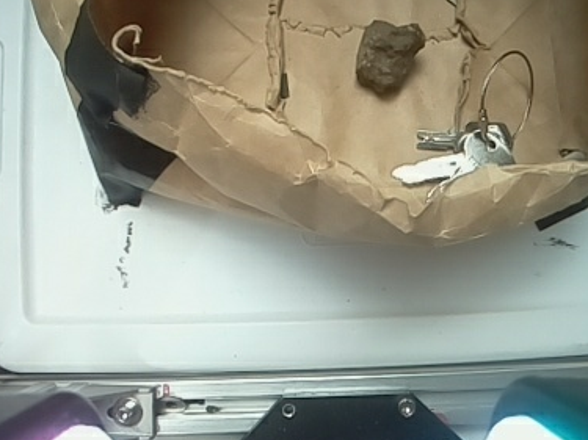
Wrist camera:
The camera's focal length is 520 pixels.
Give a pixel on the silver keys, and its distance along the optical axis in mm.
x=461, y=157, 286 millimetres

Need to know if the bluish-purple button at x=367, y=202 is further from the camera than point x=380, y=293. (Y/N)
There isn't a bluish-purple button in this view.

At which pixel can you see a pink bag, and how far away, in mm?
I don't see a pink bag.

